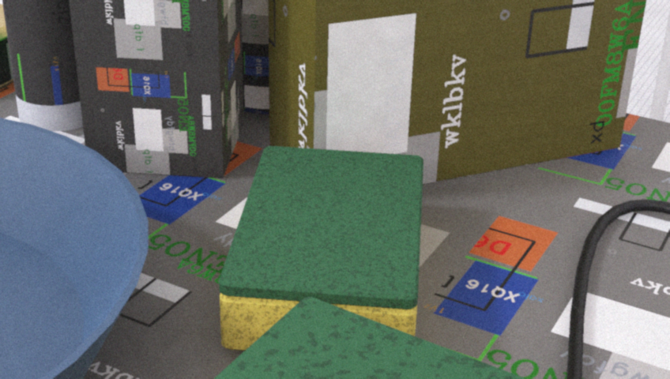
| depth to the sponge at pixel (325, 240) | 39.4 centimetres |
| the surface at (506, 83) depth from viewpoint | 48.9 centimetres |
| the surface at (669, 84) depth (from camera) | 199.2 centimetres |
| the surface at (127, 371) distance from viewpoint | 37.2 centimetres |
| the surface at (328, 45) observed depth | 44.1 centimetres |
